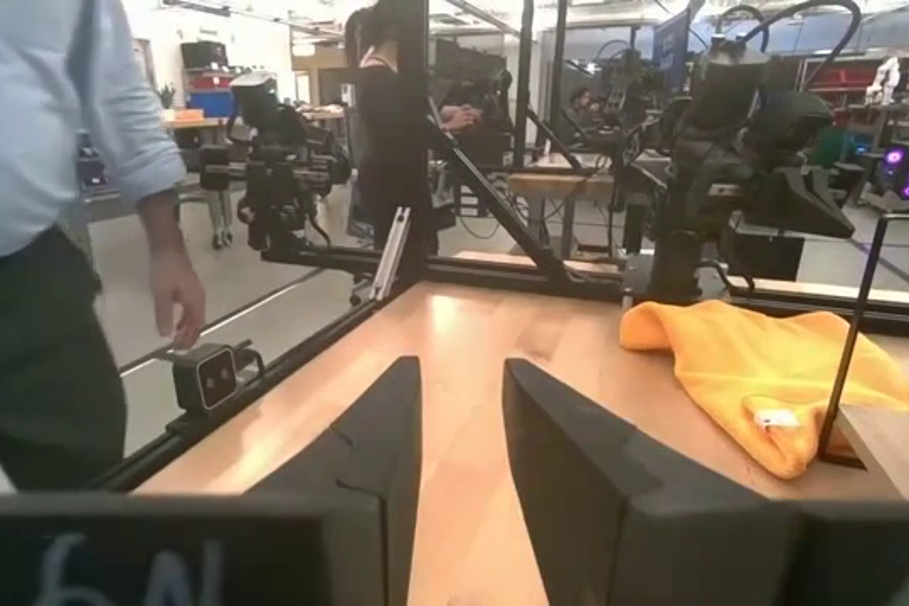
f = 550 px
### In the gripper frame, what's the up/down move from the current aim to the white tag at 778,418?
down 16.2cm

### My fingers vs the white tag at 778,418: how far apart, left to right?
right 26.6cm

### Tool tip moves 50cm along its heading. Still short of the white tag at 778,418 afterwards? True or false?
false

